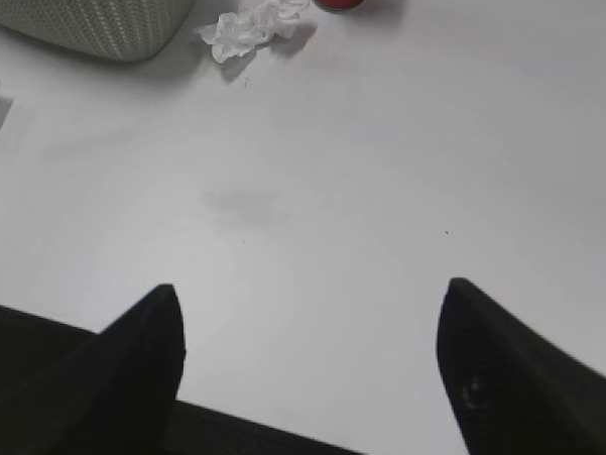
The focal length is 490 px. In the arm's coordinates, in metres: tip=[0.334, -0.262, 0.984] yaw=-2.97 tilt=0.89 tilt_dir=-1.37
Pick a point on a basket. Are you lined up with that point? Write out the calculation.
Basket: pixel (106, 21)
Spot straight below the gripper: (324, 409)
Gap right in the image ≈ -0.145 m
Gap up in the image ≈ 0.249 m
Image right, in the arm's axes = (cos(yaw), sin(yaw)) = (cos(-2.97), sin(-2.97)) = (-0.985, -0.171)
Image up, in the arm's axes = (-sin(yaw), cos(yaw)) = (0.171, -0.985)
Move = gap right × image right + gap up × image up = -0.145 × (-0.985, -0.171) + 0.249 × (0.171, -0.985) = (0.185, -0.220) m
Goal = tip + move = (0.334, -0.262) + (0.185, -0.220) = (0.519, -0.482) m
Length of the move = √(0.185² + (-0.220)²) = 0.287 m
Lined up (within 0.02 m)? 0.287 ≥ 0.02, so no
